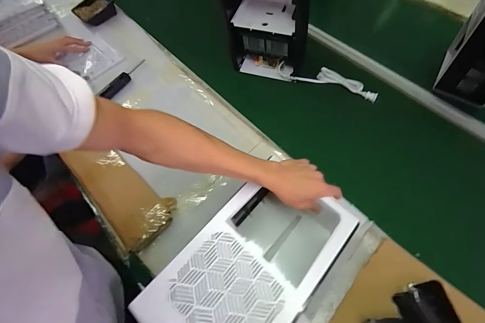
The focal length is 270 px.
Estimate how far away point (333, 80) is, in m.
0.84
